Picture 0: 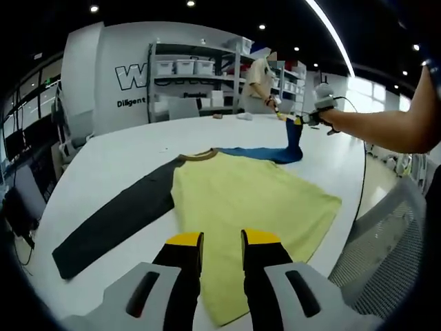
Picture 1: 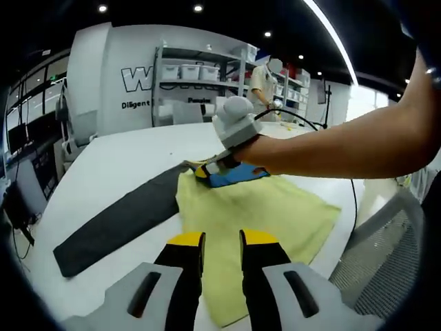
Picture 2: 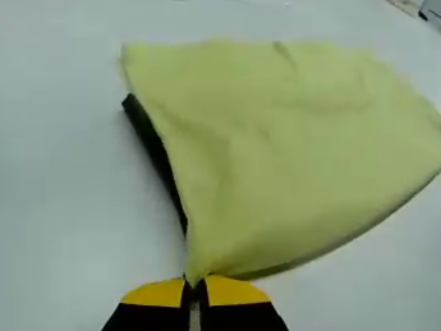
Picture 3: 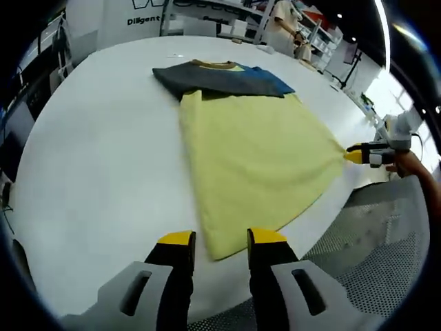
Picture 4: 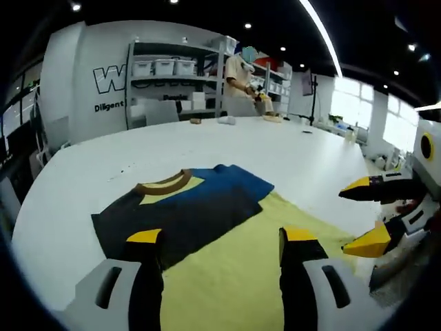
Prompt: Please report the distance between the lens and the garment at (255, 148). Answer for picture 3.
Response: 0.198m

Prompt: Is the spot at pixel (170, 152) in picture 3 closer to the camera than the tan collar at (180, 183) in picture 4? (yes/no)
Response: yes

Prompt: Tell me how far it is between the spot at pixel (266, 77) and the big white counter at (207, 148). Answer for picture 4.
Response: 3.411m

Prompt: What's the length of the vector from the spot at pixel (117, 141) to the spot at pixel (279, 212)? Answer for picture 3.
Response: 0.223m

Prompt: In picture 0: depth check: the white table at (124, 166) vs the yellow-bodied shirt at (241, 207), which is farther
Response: the white table

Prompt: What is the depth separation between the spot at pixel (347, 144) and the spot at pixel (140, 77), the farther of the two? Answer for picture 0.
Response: 1.092m

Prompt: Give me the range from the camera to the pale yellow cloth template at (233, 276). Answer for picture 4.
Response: 0.146m

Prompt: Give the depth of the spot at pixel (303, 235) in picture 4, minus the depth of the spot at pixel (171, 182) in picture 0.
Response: -0.251m

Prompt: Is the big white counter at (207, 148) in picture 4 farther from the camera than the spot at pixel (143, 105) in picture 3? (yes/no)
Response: yes

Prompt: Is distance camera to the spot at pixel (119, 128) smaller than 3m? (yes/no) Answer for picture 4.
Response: yes

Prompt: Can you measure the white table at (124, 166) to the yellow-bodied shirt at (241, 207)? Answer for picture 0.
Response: 0.387m

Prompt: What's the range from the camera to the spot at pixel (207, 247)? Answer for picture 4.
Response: 0.186m

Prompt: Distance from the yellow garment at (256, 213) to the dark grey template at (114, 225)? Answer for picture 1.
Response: 0.290m

